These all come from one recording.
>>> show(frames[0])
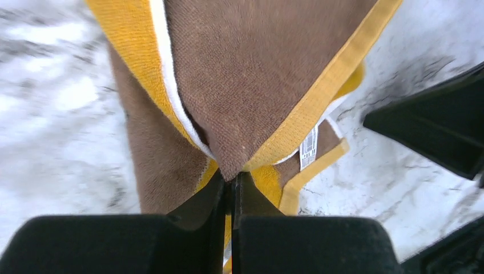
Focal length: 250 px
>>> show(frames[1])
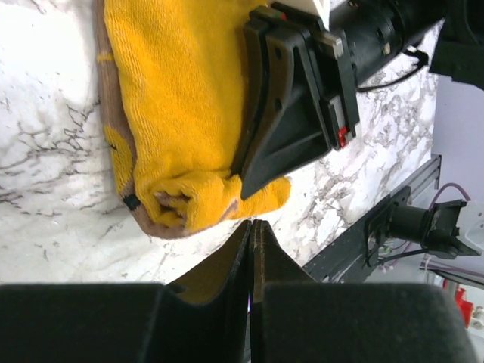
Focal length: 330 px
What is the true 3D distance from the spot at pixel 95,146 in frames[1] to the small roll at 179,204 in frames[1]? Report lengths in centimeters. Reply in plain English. Close to 6.0 cm.
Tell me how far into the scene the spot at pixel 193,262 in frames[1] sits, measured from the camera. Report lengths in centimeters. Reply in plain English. 26.9 cm from the camera.
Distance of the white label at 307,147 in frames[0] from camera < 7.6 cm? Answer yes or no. no
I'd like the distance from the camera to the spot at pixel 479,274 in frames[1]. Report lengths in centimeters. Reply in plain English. It's about 76.6 cm away.
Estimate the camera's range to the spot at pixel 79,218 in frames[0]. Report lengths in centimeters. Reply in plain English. It's about 3.4 cm away.
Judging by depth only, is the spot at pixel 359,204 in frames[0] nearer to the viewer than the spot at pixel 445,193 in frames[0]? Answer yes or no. yes
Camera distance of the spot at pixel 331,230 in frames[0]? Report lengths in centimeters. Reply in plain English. About 3.3 cm from the camera.
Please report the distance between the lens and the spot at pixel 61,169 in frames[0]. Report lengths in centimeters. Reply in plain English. 15.5 cm from the camera.
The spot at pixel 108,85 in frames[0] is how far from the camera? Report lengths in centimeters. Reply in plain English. Approximately 15.2 cm.
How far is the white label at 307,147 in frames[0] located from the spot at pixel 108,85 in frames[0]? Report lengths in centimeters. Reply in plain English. ~14.4 cm
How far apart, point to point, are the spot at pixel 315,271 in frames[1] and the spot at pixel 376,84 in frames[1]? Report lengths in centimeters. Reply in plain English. ~27.6 cm
